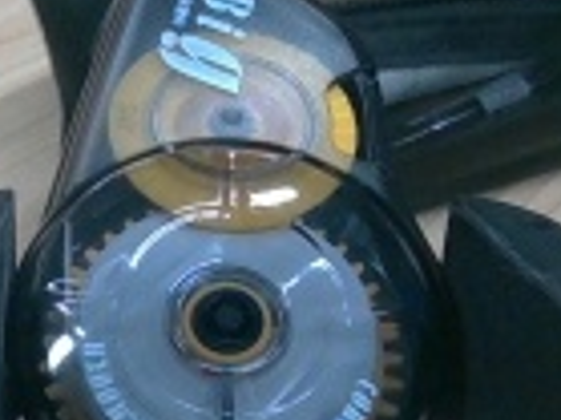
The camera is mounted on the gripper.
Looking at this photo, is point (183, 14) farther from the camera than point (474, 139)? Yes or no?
No.
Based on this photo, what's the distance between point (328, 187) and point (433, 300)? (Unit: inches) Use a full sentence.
The 3D distance between point (328, 187) and point (433, 300) comes to 0.6 in.
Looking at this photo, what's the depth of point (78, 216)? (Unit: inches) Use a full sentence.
The camera sees point (78, 216) at a depth of 3.4 in.
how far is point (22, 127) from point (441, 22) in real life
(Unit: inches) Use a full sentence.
The straight-line distance between point (441, 22) and point (22, 127) is 4.6 in.
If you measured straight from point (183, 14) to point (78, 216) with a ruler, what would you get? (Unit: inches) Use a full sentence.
A string stretched from point (183, 14) to point (78, 216) would measure 1.1 in.
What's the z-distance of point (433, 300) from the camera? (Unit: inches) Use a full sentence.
The camera sees point (433, 300) at a depth of 3.6 in.
